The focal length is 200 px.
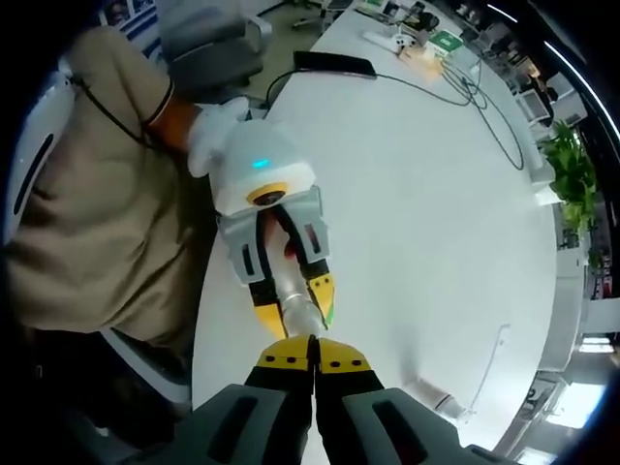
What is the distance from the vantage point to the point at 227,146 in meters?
0.102

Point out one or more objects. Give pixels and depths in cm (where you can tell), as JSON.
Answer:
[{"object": "bottle", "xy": [298, 308], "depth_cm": 17.5}, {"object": "plant", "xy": [569, 179]}, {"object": "beige shirt", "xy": [86, 214]}]

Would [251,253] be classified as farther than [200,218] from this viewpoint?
No

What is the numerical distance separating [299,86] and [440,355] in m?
0.498

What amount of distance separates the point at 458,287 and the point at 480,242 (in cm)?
10.5

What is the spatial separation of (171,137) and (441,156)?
45.7 cm

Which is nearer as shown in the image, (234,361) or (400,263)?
(234,361)

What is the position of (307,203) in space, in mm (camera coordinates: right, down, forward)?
(-9, -30, 176)

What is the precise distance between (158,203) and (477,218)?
52.2 cm

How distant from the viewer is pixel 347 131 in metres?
0.272

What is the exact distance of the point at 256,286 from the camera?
0.552 ft

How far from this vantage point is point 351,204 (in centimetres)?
25.5

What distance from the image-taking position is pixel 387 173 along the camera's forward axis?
0.895 feet

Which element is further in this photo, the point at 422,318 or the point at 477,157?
the point at 477,157

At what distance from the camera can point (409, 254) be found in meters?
0.260

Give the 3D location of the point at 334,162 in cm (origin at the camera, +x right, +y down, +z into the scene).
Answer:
(2.2, -10.2, 26.0)

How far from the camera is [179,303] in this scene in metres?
0.225

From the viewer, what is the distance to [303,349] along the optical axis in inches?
3.41
